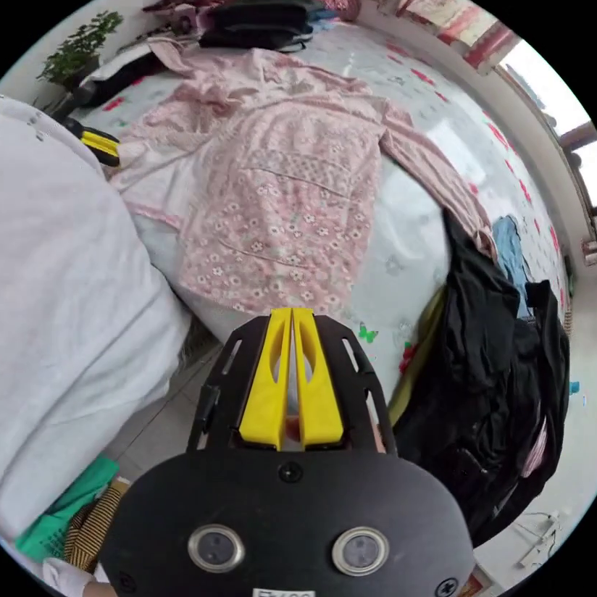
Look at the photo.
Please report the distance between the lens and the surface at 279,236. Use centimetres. 22.6 centimetres
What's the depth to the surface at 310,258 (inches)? 9.1 inches
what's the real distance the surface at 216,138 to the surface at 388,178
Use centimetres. 26.7 centimetres
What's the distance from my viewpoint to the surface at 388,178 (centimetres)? 27.6 centimetres
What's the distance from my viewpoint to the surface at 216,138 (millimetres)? 235 millimetres
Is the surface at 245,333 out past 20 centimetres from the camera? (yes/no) No
